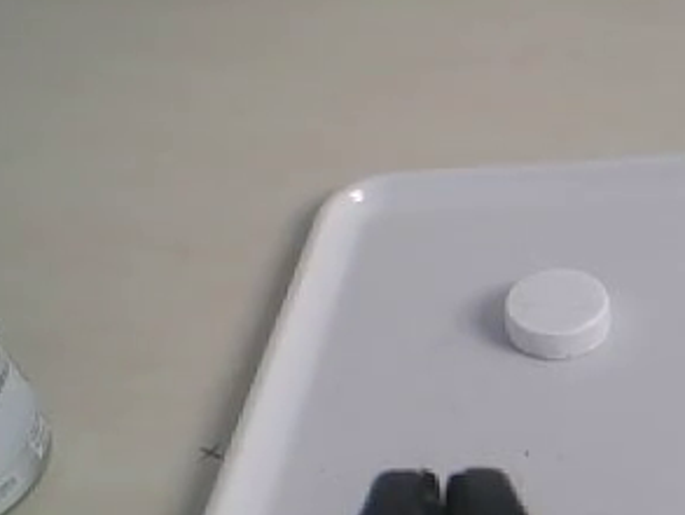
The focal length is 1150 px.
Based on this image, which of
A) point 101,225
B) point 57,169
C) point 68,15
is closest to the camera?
point 101,225

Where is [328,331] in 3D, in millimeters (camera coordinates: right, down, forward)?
(-6, 30, 470)

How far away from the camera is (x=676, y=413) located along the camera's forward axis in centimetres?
39.6

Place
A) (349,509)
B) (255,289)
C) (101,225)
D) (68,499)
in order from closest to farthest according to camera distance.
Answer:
(349,509) → (68,499) → (255,289) → (101,225)

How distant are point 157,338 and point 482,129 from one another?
192 millimetres

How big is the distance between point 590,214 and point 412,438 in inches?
5.56

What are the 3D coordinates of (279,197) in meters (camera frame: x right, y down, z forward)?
(-0.030, -0.029, 0.561)

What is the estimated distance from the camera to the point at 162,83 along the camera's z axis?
0.678 metres

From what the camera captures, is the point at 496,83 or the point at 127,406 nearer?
the point at 127,406

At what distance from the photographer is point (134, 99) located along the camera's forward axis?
669 mm

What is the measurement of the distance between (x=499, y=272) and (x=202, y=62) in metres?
0.288

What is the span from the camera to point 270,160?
1.933ft

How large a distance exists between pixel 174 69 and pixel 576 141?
0.856ft

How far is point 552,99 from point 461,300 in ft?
0.525

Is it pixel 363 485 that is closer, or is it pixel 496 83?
pixel 363 485

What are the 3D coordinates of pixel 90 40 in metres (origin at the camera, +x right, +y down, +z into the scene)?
(-0.159, -0.137, 0.742)

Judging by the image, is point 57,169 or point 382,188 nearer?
point 382,188

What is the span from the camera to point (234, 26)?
28.26 inches

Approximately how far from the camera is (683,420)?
392 millimetres

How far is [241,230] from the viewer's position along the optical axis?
0.545m

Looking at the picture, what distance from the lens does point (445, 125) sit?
581mm

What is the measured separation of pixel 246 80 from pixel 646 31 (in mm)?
225

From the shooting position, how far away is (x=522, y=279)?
1.538 feet
